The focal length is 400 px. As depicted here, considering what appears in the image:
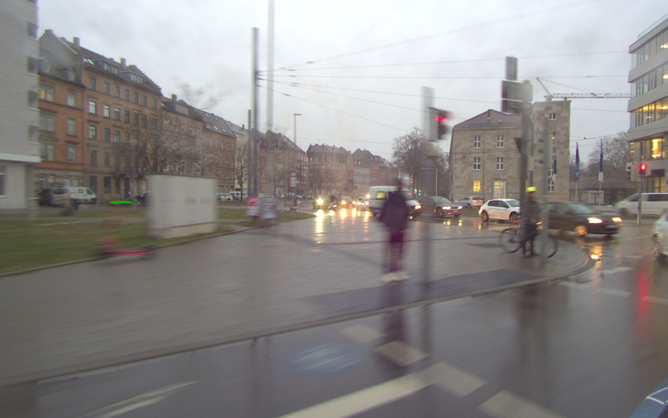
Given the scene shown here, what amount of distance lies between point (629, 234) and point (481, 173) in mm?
50611

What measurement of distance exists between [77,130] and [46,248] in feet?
180

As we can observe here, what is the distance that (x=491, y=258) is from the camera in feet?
32.1

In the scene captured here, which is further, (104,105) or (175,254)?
(104,105)

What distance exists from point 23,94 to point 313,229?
31587mm

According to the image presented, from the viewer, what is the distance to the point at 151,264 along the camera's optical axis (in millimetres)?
7828

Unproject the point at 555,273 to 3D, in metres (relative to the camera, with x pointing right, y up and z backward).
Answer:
(4.60, -1.30, -8.13)

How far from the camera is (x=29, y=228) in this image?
1518 cm

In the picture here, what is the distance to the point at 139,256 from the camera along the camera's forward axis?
28.0 feet

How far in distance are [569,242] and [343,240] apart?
8183mm

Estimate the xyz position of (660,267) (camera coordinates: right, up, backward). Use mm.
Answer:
(7348, -1271, -8758)

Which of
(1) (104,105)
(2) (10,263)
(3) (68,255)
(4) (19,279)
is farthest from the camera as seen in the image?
(1) (104,105)

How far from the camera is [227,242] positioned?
440 inches

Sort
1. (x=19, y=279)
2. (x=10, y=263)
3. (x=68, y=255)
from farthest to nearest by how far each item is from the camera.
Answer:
(x=68, y=255), (x=10, y=263), (x=19, y=279)

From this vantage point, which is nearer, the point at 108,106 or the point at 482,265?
the point at 482,265

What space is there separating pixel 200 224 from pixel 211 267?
5.78 m

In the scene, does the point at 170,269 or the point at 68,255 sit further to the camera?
the point at 68,255

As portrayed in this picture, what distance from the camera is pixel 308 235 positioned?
13.8m

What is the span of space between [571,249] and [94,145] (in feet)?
206

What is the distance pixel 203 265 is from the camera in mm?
7874

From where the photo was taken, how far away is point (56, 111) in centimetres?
5177

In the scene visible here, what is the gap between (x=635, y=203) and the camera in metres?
31.0

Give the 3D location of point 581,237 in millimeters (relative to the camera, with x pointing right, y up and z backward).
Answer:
(10512, -1145, -16553)
